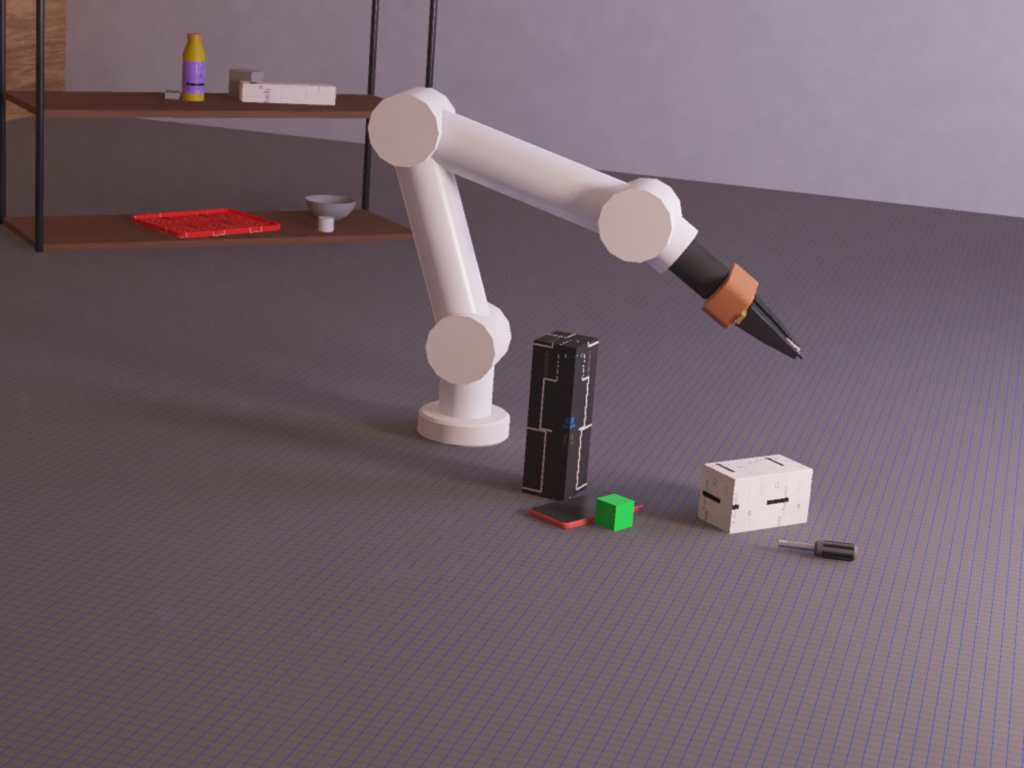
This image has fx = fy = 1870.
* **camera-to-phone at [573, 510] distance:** 2.40 m
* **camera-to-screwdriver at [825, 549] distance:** 2.30 m
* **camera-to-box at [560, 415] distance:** 2.43 m
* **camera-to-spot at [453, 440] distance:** 2.65 m
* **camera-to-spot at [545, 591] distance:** 2.14 m
